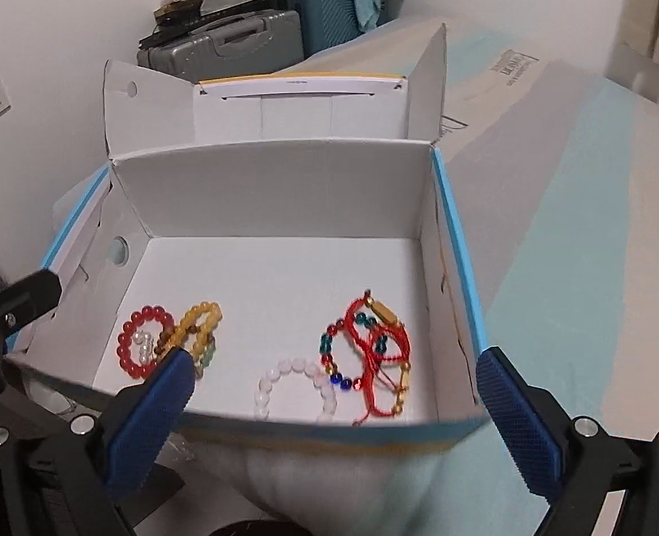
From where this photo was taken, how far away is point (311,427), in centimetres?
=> 15.8 centimeters
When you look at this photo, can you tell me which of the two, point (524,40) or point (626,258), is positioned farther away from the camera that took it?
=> Point (524,40)
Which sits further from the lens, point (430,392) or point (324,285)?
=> Point (324,285)
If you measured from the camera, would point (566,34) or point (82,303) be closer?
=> Point (82,303)
